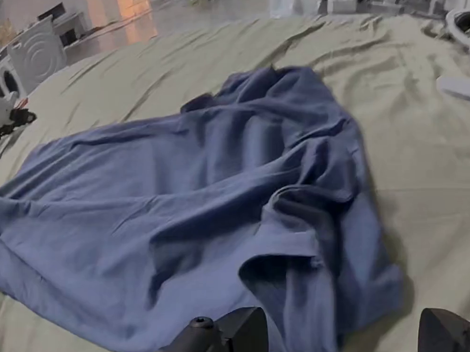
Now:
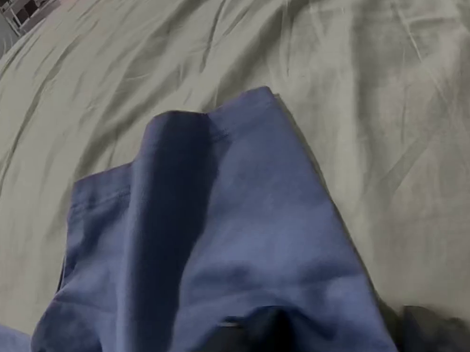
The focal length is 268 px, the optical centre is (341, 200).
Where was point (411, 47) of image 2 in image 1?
[371, 97]
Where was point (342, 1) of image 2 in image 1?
[340, 76]
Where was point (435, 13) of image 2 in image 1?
[389, 81]
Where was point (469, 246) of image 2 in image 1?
[385, 159]
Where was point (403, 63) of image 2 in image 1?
[366, 102]
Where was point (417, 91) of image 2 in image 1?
[370, 112]
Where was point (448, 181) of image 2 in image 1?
[378, 140]
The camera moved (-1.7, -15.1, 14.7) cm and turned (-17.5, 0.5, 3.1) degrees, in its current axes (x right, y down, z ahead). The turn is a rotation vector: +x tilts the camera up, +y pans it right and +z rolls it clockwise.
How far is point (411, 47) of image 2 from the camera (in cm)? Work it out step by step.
Same point in image 1: (371, 97)
Lens distortion: too large to triangulate
Depth ≈ 15.6 cm
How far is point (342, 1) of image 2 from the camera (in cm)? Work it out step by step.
Same point in image 1: (340, 76)
Lens distortion: too large to triangulate
Depth ≈ 17.6 cm
